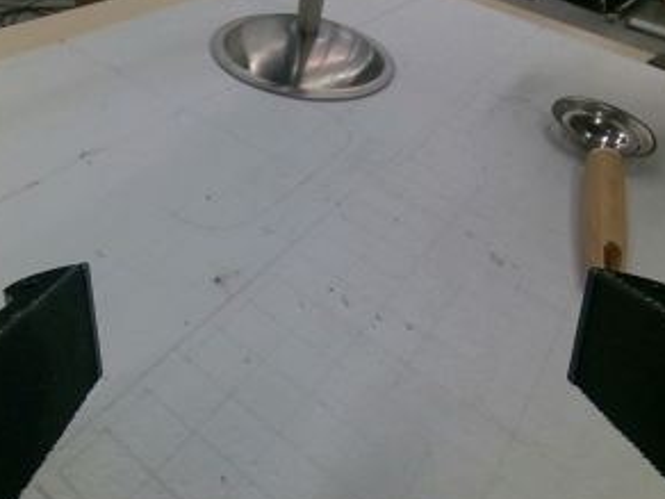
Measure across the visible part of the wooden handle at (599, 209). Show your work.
True size ≈ 2.2 cm
Opposite edges: (584, 209), (625, 209)
Size in pixels = 625 − 584 = 41 px
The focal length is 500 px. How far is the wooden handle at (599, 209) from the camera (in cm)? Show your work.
Distance = focal length × true size / size in pixels = 500 × 2.2 / 41 = 26.8 cm
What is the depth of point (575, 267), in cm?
26.8
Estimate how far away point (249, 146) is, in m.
0.305
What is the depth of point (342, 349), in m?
0.211
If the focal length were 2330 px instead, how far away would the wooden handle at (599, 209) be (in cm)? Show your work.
Distance = focal length × true size / size in pixels = 2330 × 2.2 / 41 = 125.0 cm
